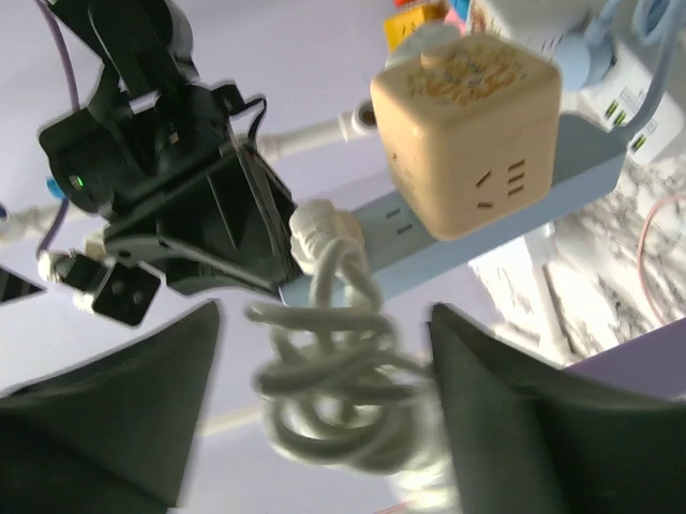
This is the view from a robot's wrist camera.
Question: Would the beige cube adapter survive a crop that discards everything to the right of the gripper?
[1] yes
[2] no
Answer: 2

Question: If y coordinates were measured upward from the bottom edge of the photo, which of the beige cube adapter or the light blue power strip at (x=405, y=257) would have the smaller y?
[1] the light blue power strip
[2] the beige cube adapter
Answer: 1

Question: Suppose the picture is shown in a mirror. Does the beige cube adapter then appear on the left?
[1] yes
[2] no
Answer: 1

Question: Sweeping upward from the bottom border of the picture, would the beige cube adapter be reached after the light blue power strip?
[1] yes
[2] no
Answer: 1

